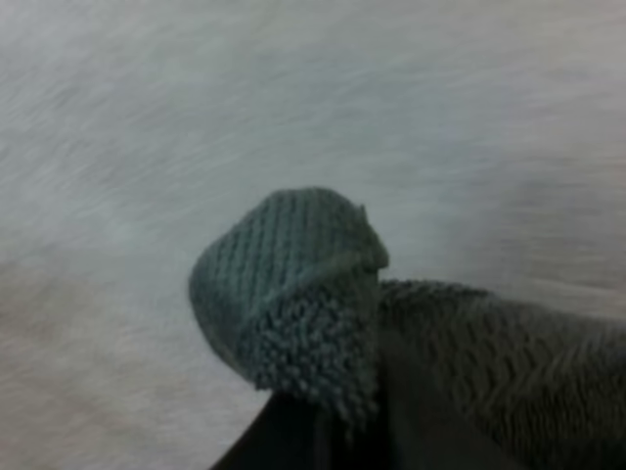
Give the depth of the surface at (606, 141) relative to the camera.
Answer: approximately 29.2 cm
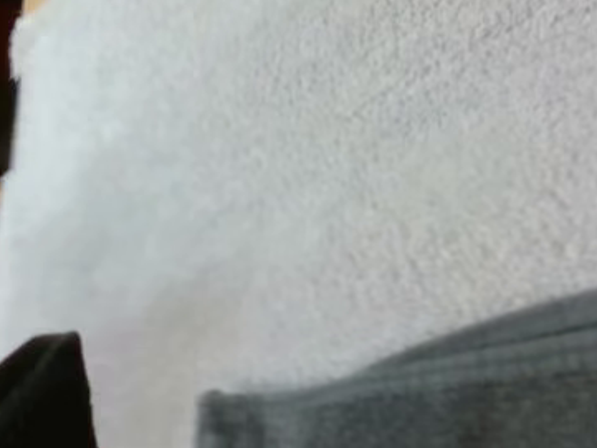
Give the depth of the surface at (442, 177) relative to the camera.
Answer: approximately 28.1 cm
